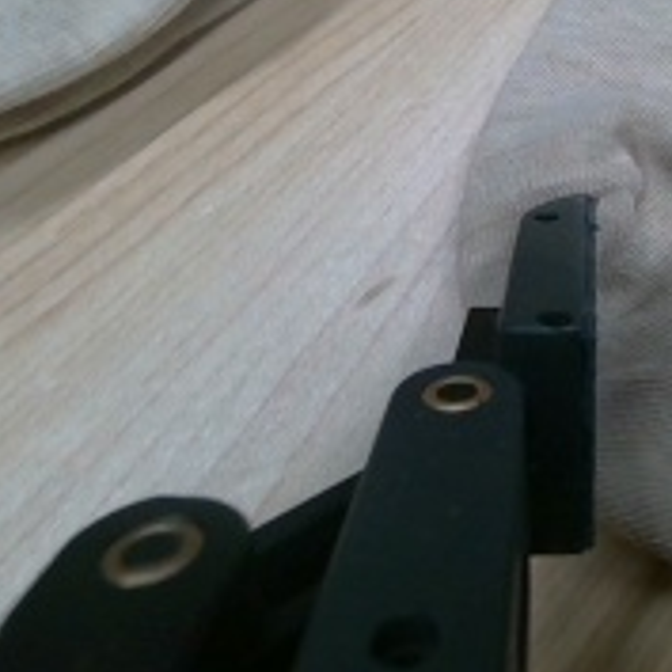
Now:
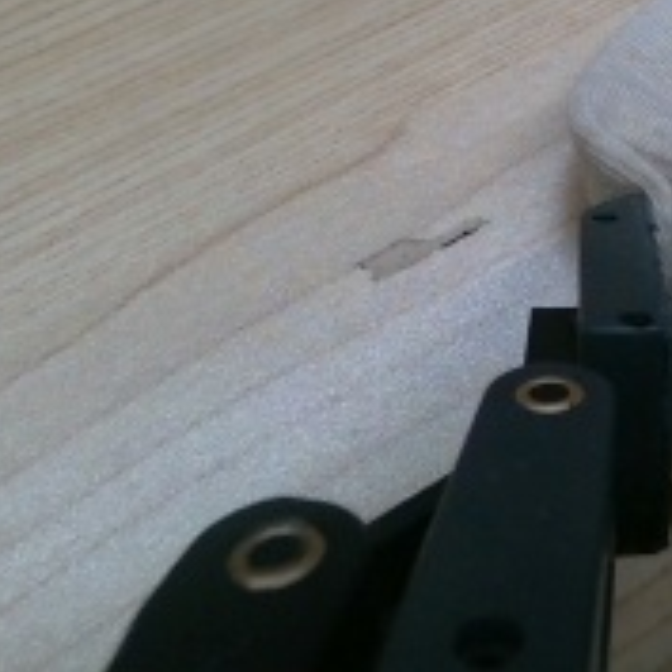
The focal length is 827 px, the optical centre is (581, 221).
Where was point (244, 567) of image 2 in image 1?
on the gripper
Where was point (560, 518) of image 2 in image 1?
on the gripper
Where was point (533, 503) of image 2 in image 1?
on the gripper
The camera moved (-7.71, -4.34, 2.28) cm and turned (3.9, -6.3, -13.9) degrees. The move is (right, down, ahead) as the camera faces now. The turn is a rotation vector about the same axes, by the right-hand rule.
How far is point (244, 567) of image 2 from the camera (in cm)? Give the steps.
In image 1: it moves with the camera, so can't triangulate
Depth by eye ≈ 5.6 cm
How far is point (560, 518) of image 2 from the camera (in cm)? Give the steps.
In image 1: it moves with the camera, so can't triangulate
Depth by eye ≈ 5.6 cm
